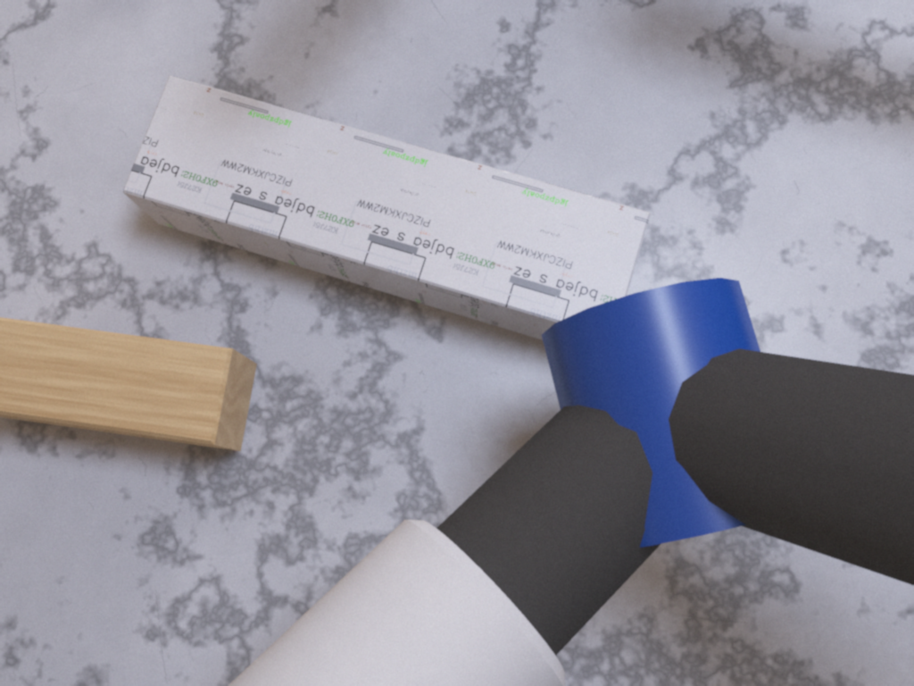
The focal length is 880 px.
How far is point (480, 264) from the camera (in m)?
0.307
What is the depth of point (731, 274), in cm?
34.2
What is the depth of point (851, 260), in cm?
34.1
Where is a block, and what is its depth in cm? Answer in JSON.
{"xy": [124, 383], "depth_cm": 30.6}
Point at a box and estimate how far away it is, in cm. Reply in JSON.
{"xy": [381, 211], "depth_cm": 31.2}
